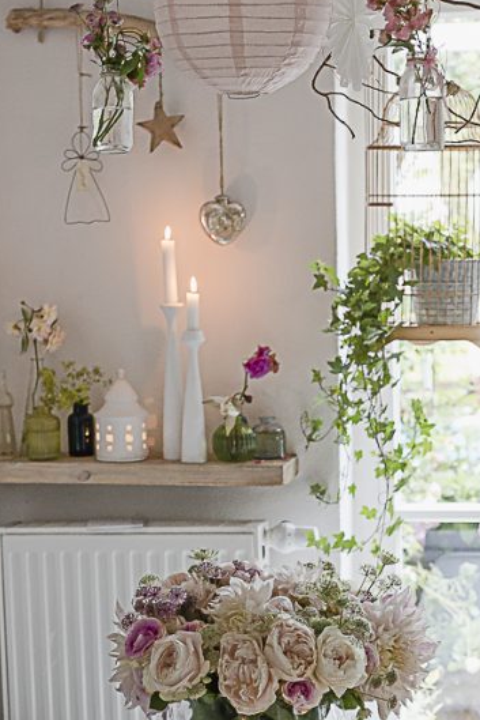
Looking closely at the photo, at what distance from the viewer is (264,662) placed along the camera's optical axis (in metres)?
1.78

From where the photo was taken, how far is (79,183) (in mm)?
3567

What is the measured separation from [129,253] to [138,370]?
0.26m

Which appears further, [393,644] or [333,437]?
[333,437]

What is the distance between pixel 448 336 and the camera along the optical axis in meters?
3.35

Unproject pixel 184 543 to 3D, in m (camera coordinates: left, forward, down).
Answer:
(0.12, 3.47, 0.41)

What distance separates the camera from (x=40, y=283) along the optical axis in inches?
142

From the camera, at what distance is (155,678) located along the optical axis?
1.80m

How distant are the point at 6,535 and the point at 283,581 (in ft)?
5.68

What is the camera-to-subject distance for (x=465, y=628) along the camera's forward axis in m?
3.71

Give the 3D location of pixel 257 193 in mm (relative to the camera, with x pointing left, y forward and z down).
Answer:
(-40, 3528, -370)

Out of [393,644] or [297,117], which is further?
[297,117]

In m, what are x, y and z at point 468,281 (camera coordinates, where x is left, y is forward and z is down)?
(-0.49, 3.35, -0.17)

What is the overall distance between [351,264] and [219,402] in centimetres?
45

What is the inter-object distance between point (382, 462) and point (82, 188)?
92 centimetres

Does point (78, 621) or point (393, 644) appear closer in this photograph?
point (393, 644)

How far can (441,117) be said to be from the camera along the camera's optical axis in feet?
7.58

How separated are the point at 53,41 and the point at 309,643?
7.05ft

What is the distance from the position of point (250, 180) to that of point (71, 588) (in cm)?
100

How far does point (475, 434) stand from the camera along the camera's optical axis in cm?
370

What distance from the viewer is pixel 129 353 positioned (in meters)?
3.59
